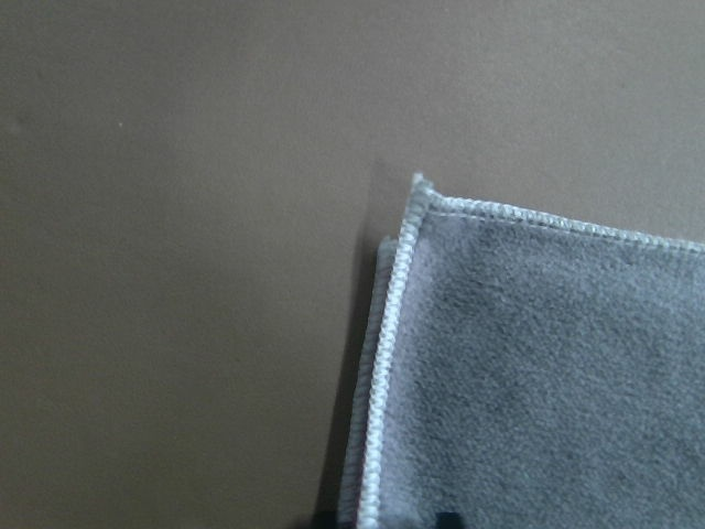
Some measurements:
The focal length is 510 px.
1. Estimate how far from the lens pixel (248, 30) is. In cm, please. Format: JSON
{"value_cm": 17.0}
2. depth from camera for pixel (74, 401)
In cm, please. Format: JSON
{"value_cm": 14.9}
3. Distance of pixel (339, 106) from the lens? In cm, please. Format: JSON
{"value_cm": 17.2}
4. What depth does the camera see pixel (354, 282) at? In cm, please. Format: JSON
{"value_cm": 16.6}
5. Can you tell how far pixel (636, 233) is from the camera? In cm, please. Format: JSON
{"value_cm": 17.7}
6. Depth of pixel (336, 309) from the viewer? In cm, please. Format: JSON
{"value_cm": 16.4}
